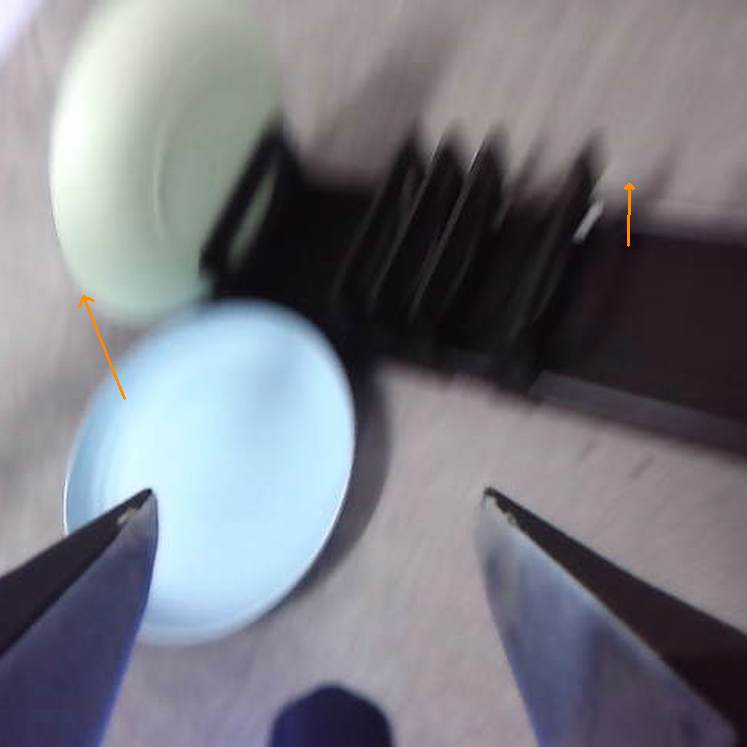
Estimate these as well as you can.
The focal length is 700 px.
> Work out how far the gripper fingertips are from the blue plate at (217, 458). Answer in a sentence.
The gap is 31.7 centimeters.
